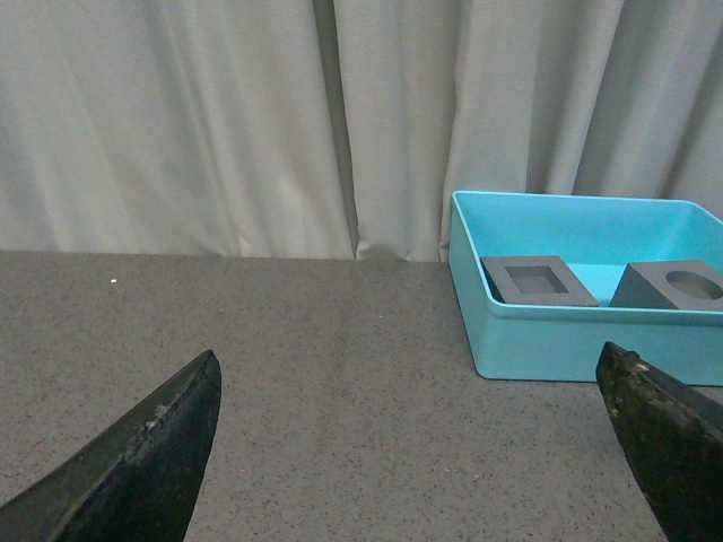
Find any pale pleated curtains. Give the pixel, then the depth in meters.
[171, 125], 0.53 m
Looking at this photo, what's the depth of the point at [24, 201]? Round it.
0.60 m
